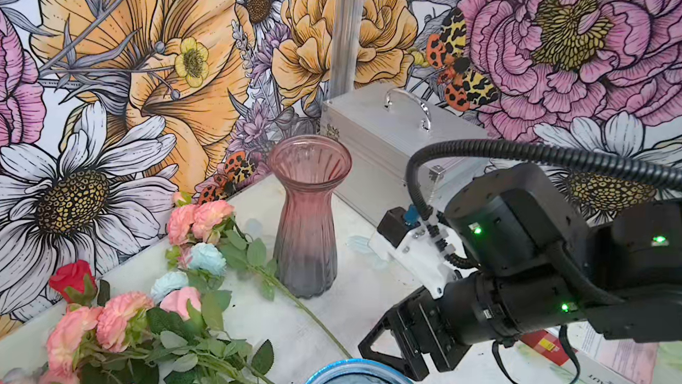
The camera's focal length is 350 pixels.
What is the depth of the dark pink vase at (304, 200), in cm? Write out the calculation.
Real size ≈ 21.9 cm
Edges: (292, 293), (313, 135)
Size in the image = √((313 - 292)² + (293 - 135)²) = 159 px
Depth = focal length · real size / size in the image = 350 · 21.9 / 159 = 48.2 cm
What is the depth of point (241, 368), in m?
0.452
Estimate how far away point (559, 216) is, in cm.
23.6
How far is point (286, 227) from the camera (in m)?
0.472
